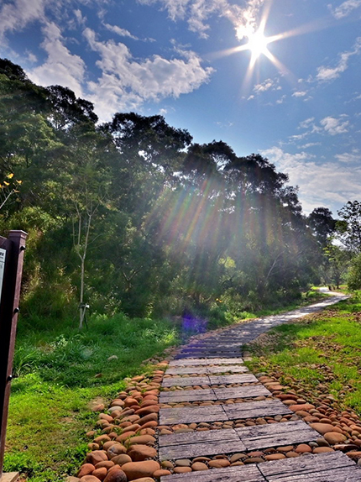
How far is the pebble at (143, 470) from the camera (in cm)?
229.1
